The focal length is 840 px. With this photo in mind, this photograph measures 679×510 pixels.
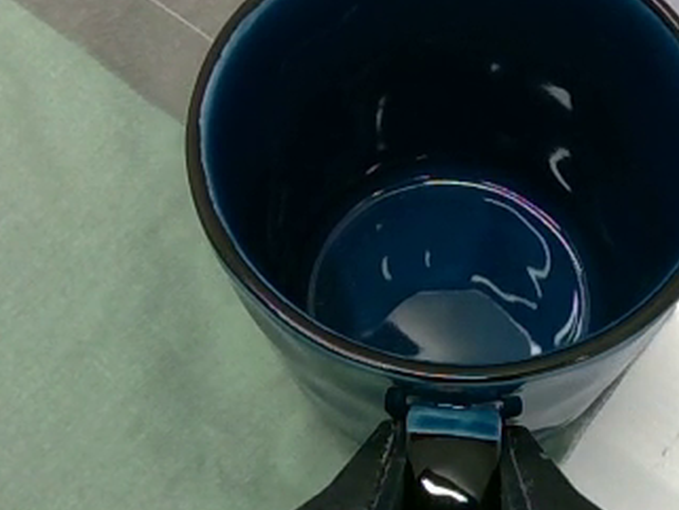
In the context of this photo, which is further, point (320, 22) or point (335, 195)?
point (335, 195)

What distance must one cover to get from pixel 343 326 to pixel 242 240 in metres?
0.046

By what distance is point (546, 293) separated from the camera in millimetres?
180

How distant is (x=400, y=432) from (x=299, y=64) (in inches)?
2.84

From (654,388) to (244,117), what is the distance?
0.419 ft

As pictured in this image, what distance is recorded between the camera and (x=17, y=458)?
198mm

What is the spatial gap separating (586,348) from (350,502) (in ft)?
0.136

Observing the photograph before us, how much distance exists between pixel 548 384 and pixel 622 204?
2.19 inches

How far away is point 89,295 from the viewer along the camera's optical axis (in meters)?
0.217

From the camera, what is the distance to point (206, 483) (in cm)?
19.3

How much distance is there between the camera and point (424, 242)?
188mm

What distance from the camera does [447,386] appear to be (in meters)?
0.119

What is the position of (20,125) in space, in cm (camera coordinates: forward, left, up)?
(24.2, 8.6, 3.4)

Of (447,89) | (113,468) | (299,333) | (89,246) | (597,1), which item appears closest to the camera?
(299,333)

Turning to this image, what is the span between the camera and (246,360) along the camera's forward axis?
207mm

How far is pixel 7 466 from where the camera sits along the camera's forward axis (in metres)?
0.197

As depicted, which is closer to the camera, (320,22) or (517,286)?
(320,22)

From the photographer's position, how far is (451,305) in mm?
183

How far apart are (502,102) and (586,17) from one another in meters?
0.028

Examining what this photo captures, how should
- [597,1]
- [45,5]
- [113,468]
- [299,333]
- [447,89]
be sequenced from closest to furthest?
[299,333]
[597,1]
[447,89]
[113,468]
[45,5]

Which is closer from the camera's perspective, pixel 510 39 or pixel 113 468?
pixel 510 39

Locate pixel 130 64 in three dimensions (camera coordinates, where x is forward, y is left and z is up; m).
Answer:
(0.251, 0.058, 0.053)

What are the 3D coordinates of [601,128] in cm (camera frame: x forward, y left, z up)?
(16.0, -5.1, 2.5)
